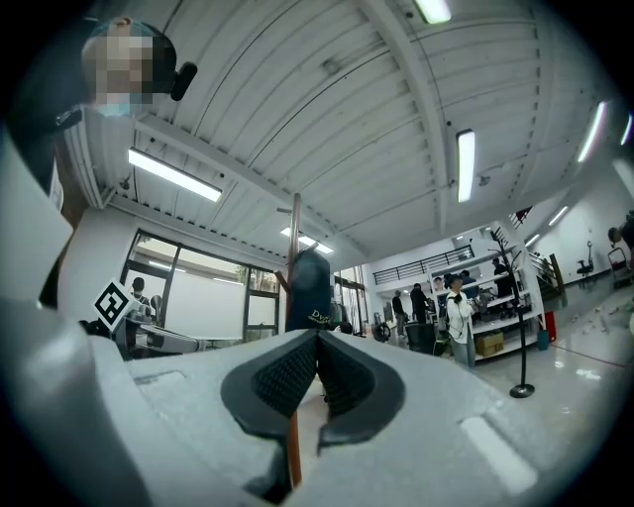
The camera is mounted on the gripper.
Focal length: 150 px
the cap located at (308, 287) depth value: 0.39 m.
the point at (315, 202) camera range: 2.18 m.
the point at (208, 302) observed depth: 2.58 m.
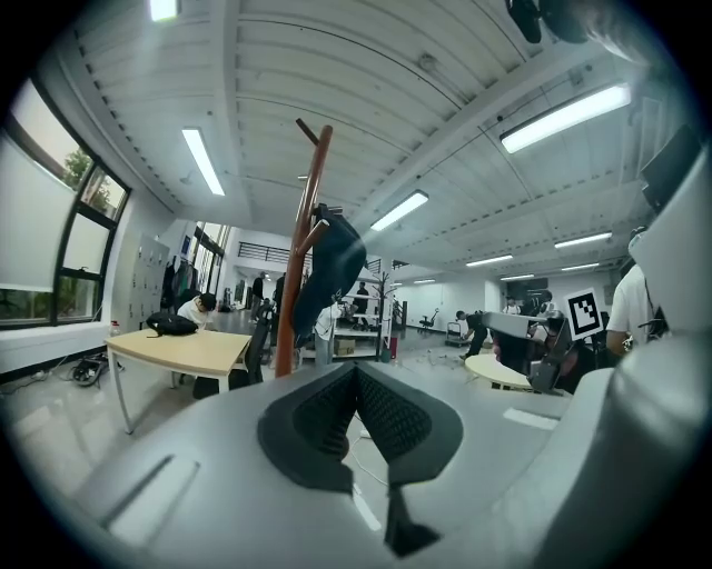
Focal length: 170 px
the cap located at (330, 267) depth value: 0.33 m.
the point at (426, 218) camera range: 2.78 m.
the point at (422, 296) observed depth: 5.46 m.
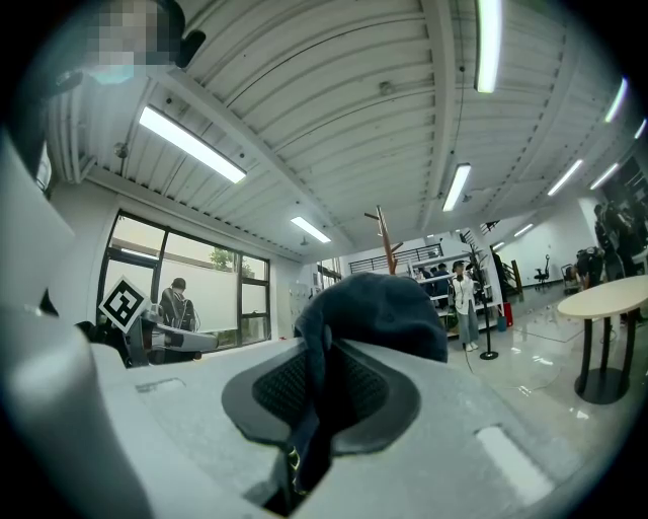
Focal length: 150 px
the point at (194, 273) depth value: 2.32 m.
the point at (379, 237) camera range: 4.07 m.
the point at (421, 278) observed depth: 3.05 m.
